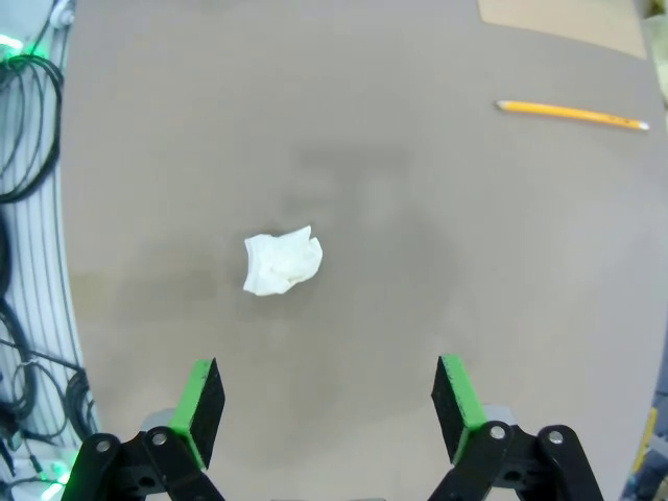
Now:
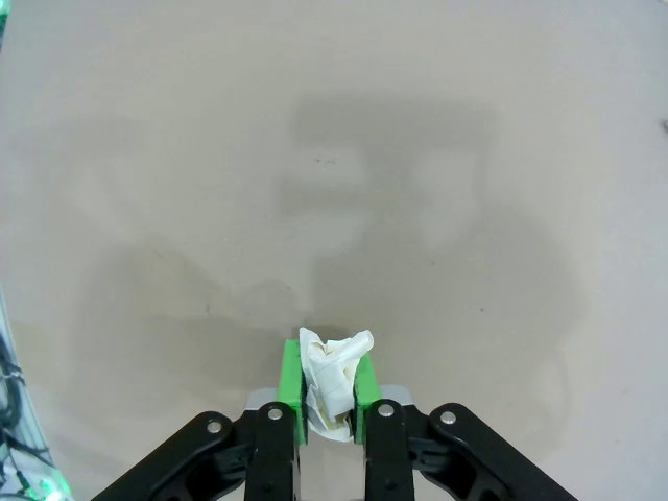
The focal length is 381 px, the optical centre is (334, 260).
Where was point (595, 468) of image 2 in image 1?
[498, 344]
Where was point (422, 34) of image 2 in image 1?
[337, 75]
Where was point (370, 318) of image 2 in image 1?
[318, 231]
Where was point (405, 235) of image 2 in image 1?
[333, 182]
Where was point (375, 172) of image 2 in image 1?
[315, 150]
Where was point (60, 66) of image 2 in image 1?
[118, 95]
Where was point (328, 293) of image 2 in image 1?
[294, 219]
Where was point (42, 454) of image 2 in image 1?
[54, 438]
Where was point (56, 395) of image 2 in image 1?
[104, 325]
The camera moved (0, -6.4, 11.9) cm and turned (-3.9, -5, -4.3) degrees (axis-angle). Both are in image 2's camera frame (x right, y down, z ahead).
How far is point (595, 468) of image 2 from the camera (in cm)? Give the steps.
Match in image 1: (498, 344)
Lens distortion: too large to triangulate
Depth ≈ 16.5 cm
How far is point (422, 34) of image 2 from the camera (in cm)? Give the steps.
Match in image 1: (337, 75)
Lens distortion: too large to triangulate
Depth ≈ 13.1 cm
